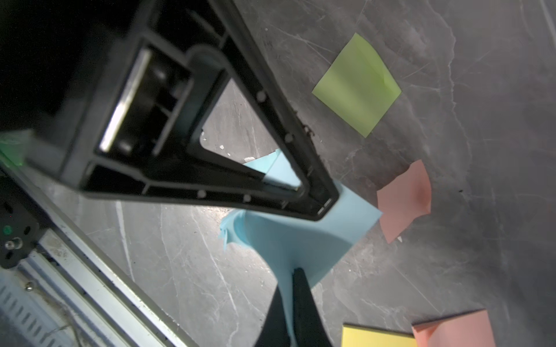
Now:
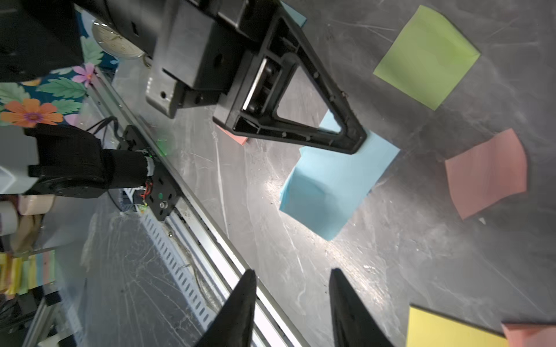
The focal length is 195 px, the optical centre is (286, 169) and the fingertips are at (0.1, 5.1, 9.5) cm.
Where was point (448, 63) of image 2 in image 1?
[377, 94]
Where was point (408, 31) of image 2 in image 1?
[345, 56]
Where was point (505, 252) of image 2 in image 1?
[415, 264]
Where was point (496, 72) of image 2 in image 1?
[411, 109]
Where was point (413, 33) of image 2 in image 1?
[349, 59]
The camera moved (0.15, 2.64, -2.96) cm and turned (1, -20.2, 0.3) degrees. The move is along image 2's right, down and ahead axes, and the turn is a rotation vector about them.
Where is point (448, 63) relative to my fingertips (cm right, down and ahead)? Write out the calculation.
Same point in image 1: (377, 94)
Lens distortion: small
Without the rotation = (377, 94) rotated by (-1, 20.2, -0.3) degrees = (481, 76)
Disparity in x = 481 − 448 = 33 px
Pixels from centre = 481 − 286 = 195 px
Depth = (focal length × move right − pixels from centre × move ahead) / disparity = (195 × 0.15 − 195 × (-2.96)) / 33 = (29.25 − (-577.2)) / 33 = 606.45 / 33 = 18.4 cm
Right of the camera ≈ 15.3 cm
Down from the camera ≈ -9.4 cm
From the fingertips = (right, down, depth) − fingertips = (15.3, -9.4, 18.4) − (0.1, 5.1, 9.5) = (15.2, -14.5, 8.9) cm
Would the fingertips close on that exact spot? no
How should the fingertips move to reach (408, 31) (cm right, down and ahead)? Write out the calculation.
Same point in image 1: (345, 56)
Lens distortion: small
Without the rotation = (345, 56) rotated by (-1, 20.2, -0.3) degrees = (431, 38)
Disparity in x = 431 − 408 = 23 px
Pixels from centre = 431 − 286 = 145 px
Depth = (focal length × move right − pixels from centre × move ahead) / disparity = (195 × 0.15 − 145 × (-2.96)) / 23 = (29.25 − (-429.2)) / 23 = 458.45 / 23 = 19.9 cm
Right of the camera ≈ 12.4 cm
Down from the camera ≈ -13.1 cm
From the fingertips = (right, down, depth) − fingertips = (12.4, -13.1, 19.9) − (0.1, 5.1, 9.5) = (12.3, -18.2, 10.4) cm
Would the fingertips close on that exact spot? no
